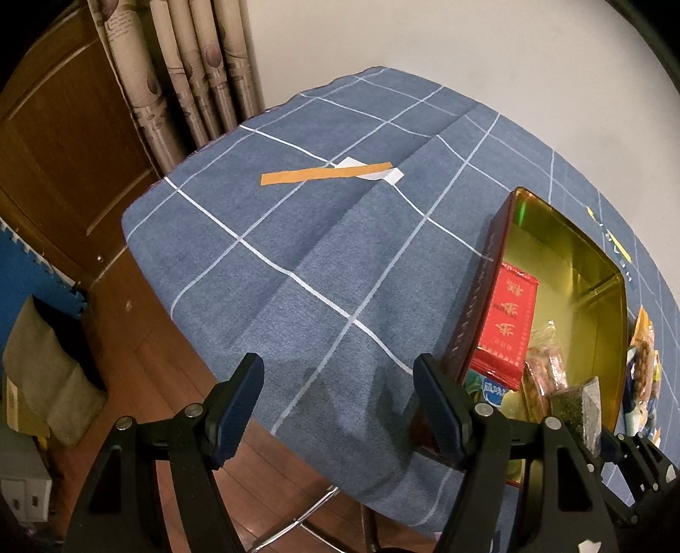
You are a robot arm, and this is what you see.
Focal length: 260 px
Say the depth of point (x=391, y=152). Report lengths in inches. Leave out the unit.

10.6

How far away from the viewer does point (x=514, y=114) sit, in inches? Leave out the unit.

12.9

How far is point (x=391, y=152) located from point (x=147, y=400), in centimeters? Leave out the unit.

90.1

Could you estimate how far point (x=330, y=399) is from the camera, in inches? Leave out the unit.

6.3

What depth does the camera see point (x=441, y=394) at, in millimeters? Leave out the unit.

80

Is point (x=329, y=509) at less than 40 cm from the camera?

No

